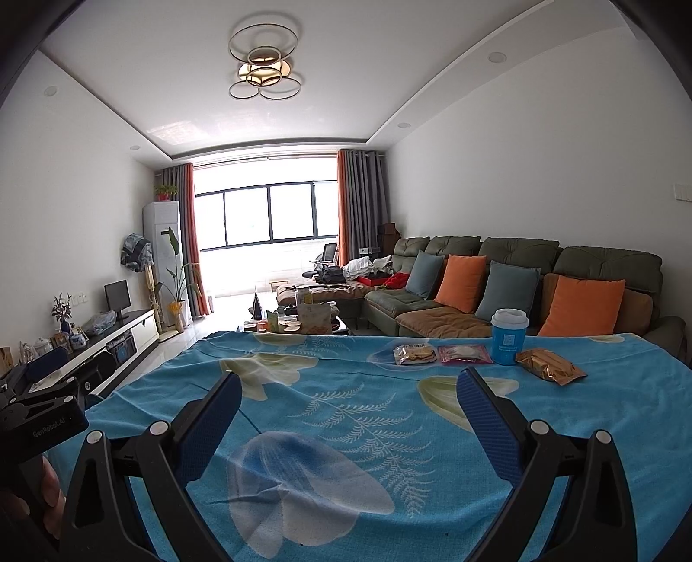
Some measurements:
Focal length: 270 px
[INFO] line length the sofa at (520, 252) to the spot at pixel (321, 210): 11.9 feet
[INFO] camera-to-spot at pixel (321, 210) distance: 14.6 feet
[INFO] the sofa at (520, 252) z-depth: 4.6 feet
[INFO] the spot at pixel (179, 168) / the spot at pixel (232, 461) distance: 13.4 feet
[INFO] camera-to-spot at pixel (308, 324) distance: 3.9 feet
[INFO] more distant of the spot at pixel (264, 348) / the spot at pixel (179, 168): The spot at pixel (179, 168)
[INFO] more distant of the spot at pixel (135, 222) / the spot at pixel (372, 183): The spot at pixel (372, 183)
